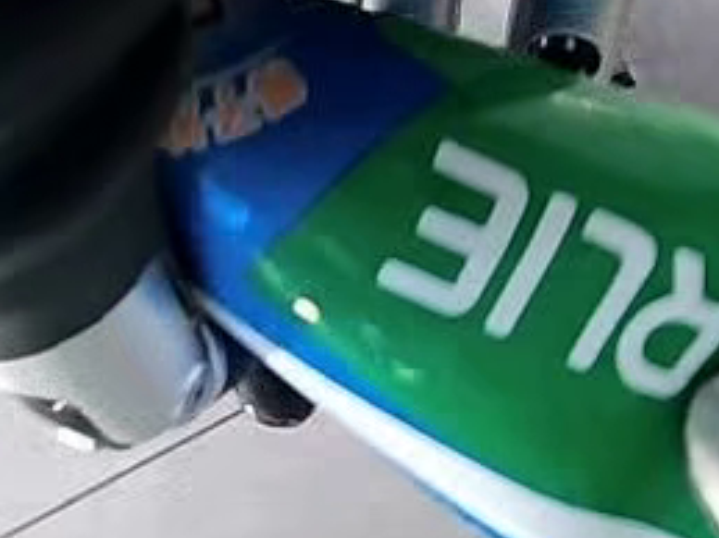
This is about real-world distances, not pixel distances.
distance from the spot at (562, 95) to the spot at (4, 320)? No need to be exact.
0.07 meters.

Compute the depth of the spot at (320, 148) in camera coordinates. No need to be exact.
0.10 meters.

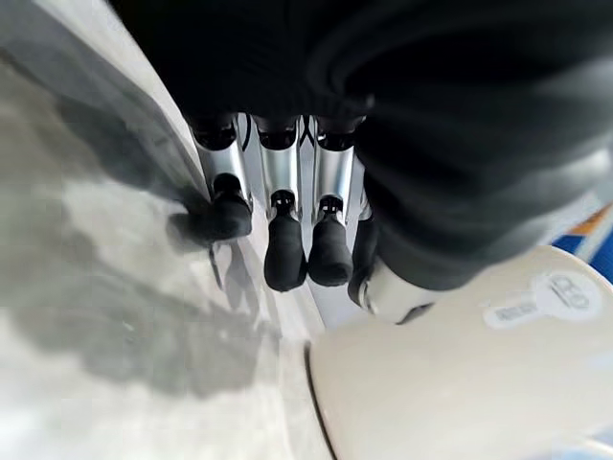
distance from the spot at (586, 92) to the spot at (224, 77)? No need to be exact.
0.07 meters.

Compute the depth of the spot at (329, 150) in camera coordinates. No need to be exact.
0.13 meters.

